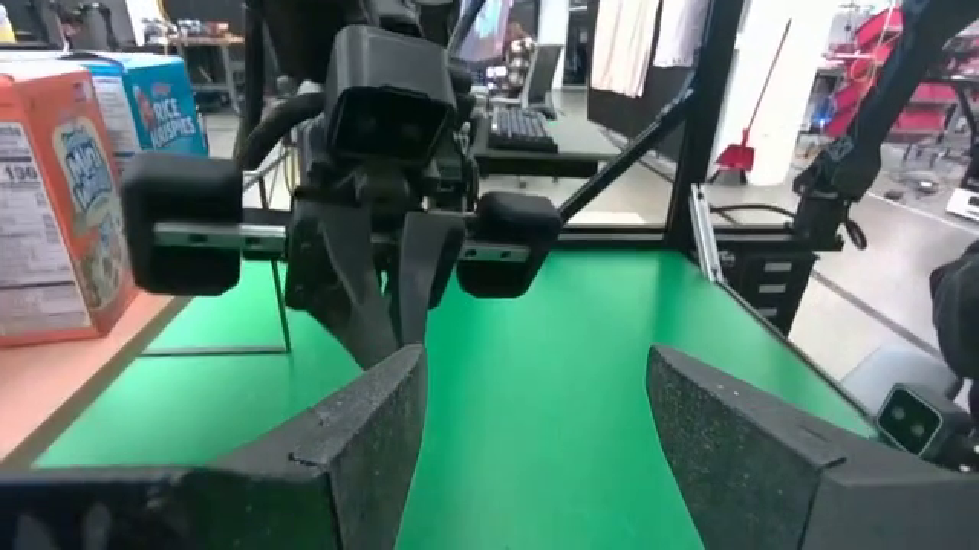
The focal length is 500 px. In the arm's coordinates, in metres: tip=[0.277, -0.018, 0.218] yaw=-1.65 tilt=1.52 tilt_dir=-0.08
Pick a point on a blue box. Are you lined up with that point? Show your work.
Blue box: pixel (141, 81)
Going straight down, the gripper lands: below the picture
Offset right in the picture ≈ -0.217 m
Offset up in the picture ≈ 0.215 m
Picture right, in the arm's axes = (cos(yaw), sin(yaw)) = (cos(-1.65), sin(-1.65)) = (-0.079, -0.997)
Picture up, in the arm's axes = (-sin(yaw), cos(yaw)) = (0.997, -0.079)
Move = offset right × picture right + offset up × picture up = -0.217 × (-0.079, -0.997) + 0.215 × (0.997, -0.079) = (0.231, 0.199) m
Target = tip + move = (0.277, -0.018) + (0.231, 0.199) = (0.508, 0.181) m
Length of the move = √(0.231² + 0.199²) = 0.305 m
Lined up (within 0.02 m)? 0.305 ≥ 0.02, so no
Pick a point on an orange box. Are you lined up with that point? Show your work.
Orange box: pixel (66, 277)
Going straight down, the gripper lands: below the picture
Offset right in the picture ≈ -0.208 m
Offset up in the picture ≈ 0.118 m
Picture right, in the arm's axes = (cos(yaw), sin(yaw)) = (cos(-1.65), sin(-1.65)) = (-0.079, -0.997)
Picture up, in the arm's axes = (-sin(yaw), cos(yaw)) = (0.997, -0.079)
Move = offset right × picture right + offset up × picture up = -0.208 × (-0.079, -0.997) + 0.118 × (0.997, -0.079) = (0.134, 0.198) m
Target = tip + move = (0.277, -0.018) + (0.134, 0.198) = (0.411, 0.180) m
Length of the move = √(0.134² + 0.198²) = 0.239 m
Lined up (within 0.02 m)? 0.239 ≥ 0.02, so no
